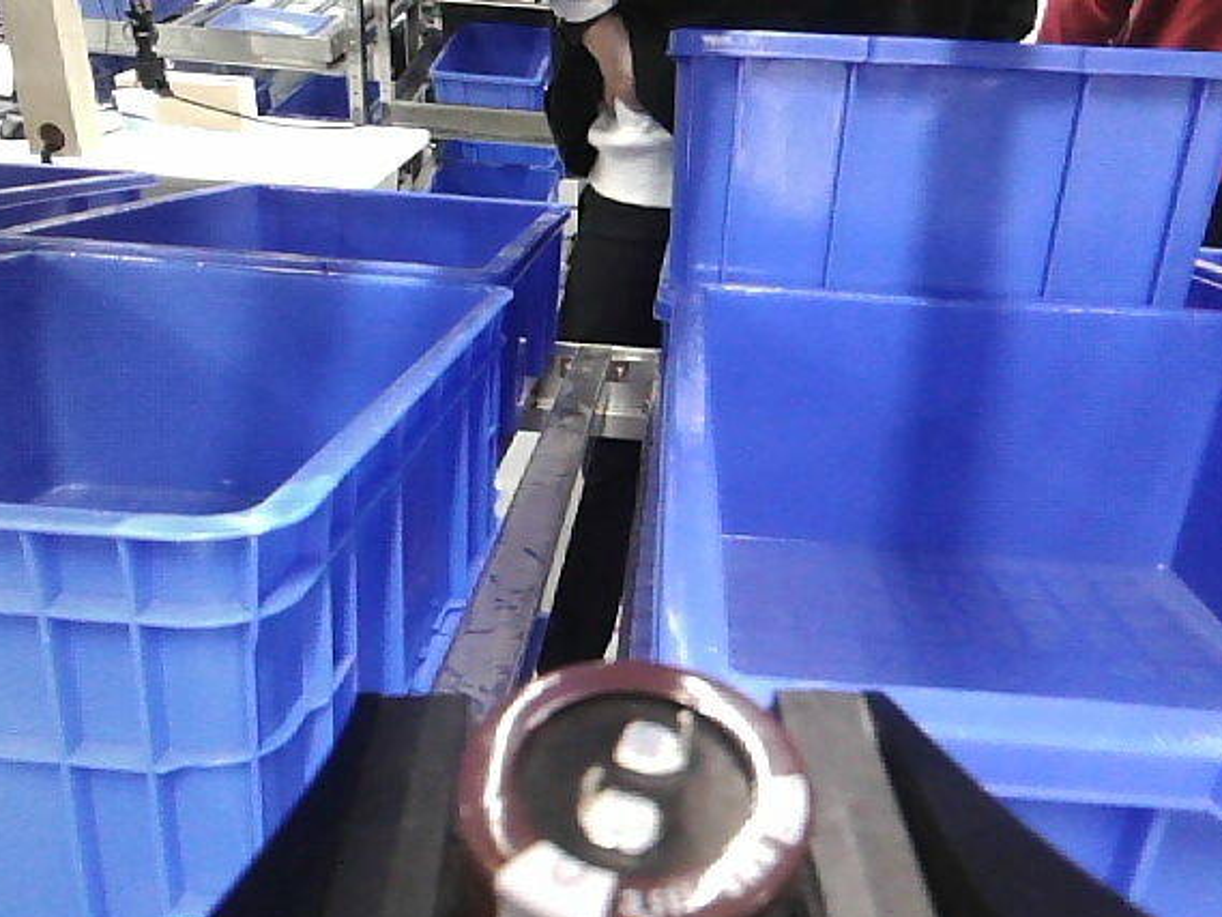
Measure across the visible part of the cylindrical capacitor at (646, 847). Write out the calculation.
Actual size ~ 2.6 cm
Edges: (467, 847), (804, 847)
Size in pixels = 804 - 467 = 337 px
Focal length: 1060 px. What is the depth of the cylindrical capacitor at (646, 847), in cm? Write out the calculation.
Depth = focal length * actual size / size in pixels = 1060 * 2.6 / 337 = 8.2 cm
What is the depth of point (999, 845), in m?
0.083
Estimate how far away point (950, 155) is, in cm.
61.8
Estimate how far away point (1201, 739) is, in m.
0.213
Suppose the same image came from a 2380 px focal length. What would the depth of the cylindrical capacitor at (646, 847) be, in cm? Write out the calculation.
Depth = focal length * actual size / size in pixels = 2380 * 2.6 / 337 = 18.4 cm
